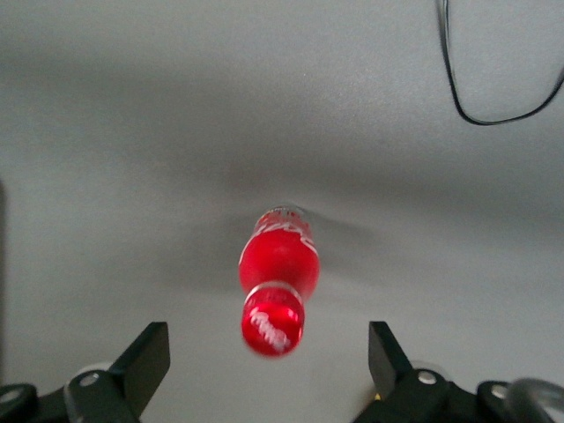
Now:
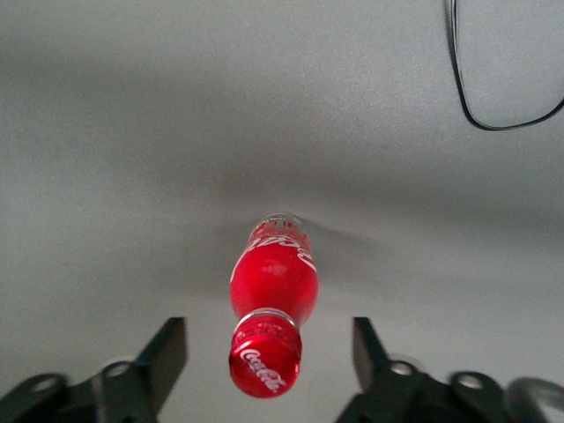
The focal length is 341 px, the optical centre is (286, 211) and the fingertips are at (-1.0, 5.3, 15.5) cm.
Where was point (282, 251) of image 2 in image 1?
[286, 236]
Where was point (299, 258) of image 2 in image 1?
[301, 242]
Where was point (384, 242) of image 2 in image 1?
[382, 232]
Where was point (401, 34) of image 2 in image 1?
[396, 35]
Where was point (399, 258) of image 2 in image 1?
[396, 247]
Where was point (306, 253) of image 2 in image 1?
[308, 238]
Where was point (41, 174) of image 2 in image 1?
[60, 168]
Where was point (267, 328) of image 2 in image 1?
[274, 297]
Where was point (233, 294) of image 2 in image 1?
[242, 273]
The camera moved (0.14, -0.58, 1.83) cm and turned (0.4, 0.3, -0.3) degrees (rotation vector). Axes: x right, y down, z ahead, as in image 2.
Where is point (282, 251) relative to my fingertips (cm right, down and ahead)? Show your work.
Match in image 1: (286, 236)
Lens distortion: small
With the camera's turn undone = (286, 236) rotated by (-0.4, -0.3, 0.3) degrees = (284, 238)
Parallax in y = 238 - 251 = -13 px
Pixels from centre = 238 - 211 = 27 px
Depth = (focal length × move down - pixels from centre × move ahead) / parallax = (341 × (-0.58) - 27 × 1.83) / (-13) = (-197.78 - 49.41) / (-13) = -247.19 / (-13) = 19.0 cm
Right of the camera = (x - centre x) × depth / focal length = (282 - 286) × 19.0 / 341 = -0.2 cm
Down from the camera = (y - centre y) × depth / focal length = (251 - 211) × 19.0 / 341 = 2.2 cm
From the fingertips = (right, down, depth) - fingertips = (-0.2, 2.2, 19.0) - (-1.0, 5.3, 15.5) = (0.8, -3.1, 3.5) cm
Would closing now pinch that exact spot? no
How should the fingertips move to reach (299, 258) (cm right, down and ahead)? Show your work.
Match in image 1: (301, 242)
Lens distortion: small
With the camera's turn undone = (301, 242) rotated by (-0.4, -0.3, 0.3) degrees = (299, 244)
Parallax in y = 244 - 258 = -14 px
Pixels from centre = 244 - 211 = 33 px
Depth = (focal length × move down - pixels from centre × move ahead) / parallax = (341 × (-0.58) - 33 × 1.83) / (-14) = (-197.78 - 60.39) / (-14) = -258.17 / (-14) = 18.4 cm
Right of the camera = (x - centre x) × depth / focal length = (299 - 286) × 18.4 / 341 = 0.7 cm
Down from the camera = (y - centre y) × depth / focal length = (258 - 211) × 18.4 / 341 = 2.5 cm
From the fingertips = (right, down, depth) - fingertips = (0.7, 2.5, 18.4) - (-1.0, 5.3, 15.5) = (1.7, -2.8, 2.9) cm
Would closing now pinch that exact spot? no
